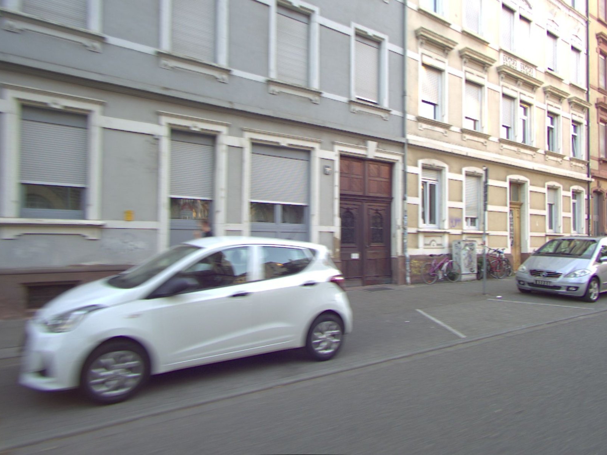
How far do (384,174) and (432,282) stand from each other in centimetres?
364

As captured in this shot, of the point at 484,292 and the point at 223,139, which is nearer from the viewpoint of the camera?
the point at 223,139

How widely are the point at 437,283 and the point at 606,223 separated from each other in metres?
16.2

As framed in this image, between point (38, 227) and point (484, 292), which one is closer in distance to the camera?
point (38, 227)

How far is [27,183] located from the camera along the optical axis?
720 centimetres

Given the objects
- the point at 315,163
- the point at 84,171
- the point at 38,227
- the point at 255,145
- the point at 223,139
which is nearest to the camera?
the point at 38,227

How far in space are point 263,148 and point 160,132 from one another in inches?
99.7

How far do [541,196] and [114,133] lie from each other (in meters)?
17.3

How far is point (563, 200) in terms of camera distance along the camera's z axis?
58.8ft

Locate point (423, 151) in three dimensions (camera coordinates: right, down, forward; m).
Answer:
(4.04, -2.48, 12.58)

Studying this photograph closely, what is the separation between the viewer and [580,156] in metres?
18.9

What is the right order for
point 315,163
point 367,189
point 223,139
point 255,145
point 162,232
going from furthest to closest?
point 367,189 > point 315,163 > point 255,145 > point 223,139 > point 162,232

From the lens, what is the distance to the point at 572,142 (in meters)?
19.1

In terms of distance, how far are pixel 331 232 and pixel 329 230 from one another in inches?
4.0

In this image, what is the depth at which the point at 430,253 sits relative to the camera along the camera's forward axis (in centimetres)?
1203

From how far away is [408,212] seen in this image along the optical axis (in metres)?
12.1

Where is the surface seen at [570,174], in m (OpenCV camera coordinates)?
(12.87, -2.45, 17.97)

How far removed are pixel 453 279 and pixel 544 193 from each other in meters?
8.47

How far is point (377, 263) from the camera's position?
11749 millimetres

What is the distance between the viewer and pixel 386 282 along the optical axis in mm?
11537

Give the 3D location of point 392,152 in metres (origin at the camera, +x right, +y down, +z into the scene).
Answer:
(2.81, -2.25, 11.73)

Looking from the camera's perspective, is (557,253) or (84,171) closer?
(84,171)

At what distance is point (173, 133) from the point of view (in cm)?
848
